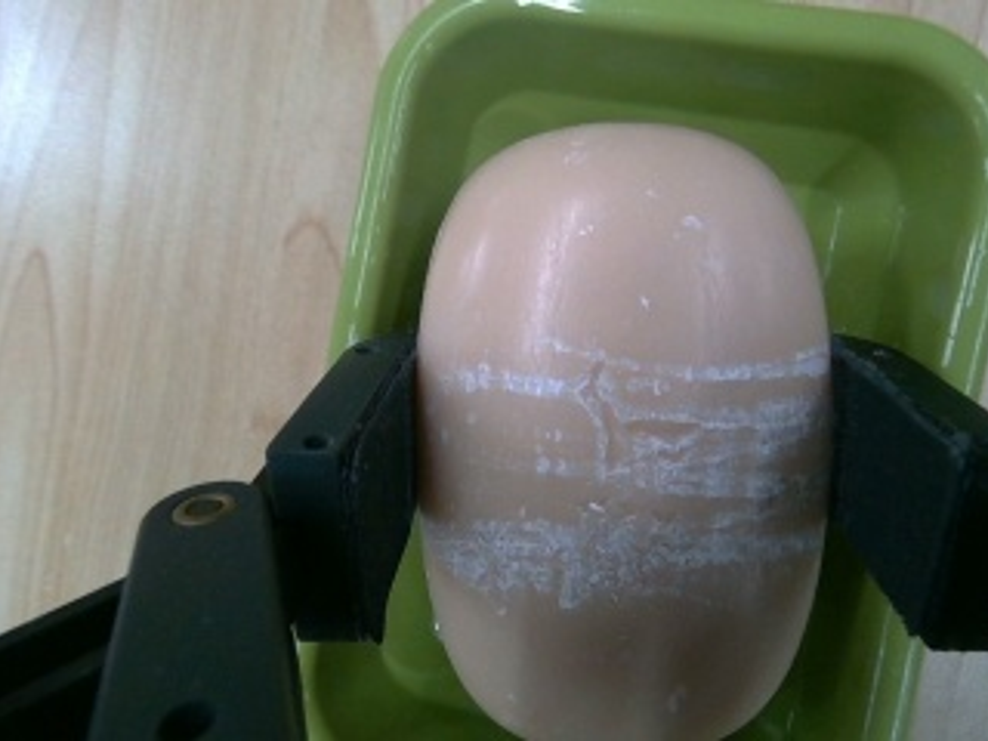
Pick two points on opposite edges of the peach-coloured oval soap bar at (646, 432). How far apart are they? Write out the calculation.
True size ≈ 5.0 cm
Edge pixels: (421, 432), (828, 432)
Size in the image = 828 - 421 = 407 px
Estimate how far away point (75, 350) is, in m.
0.145
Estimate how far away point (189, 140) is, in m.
0.140
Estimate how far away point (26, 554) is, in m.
0.147
